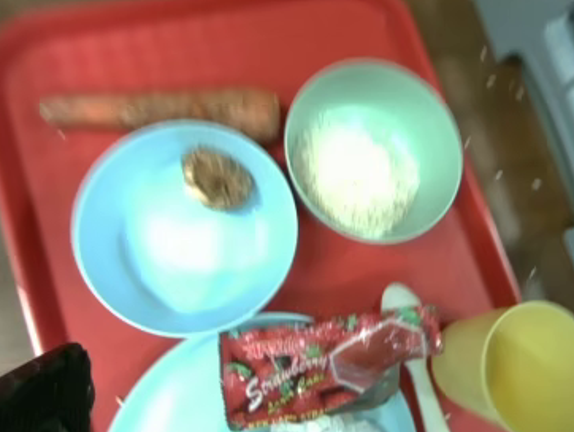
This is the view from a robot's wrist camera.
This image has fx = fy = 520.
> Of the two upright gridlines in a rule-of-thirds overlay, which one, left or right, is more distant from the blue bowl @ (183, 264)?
right
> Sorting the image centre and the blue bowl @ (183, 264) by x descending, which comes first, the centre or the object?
the centre
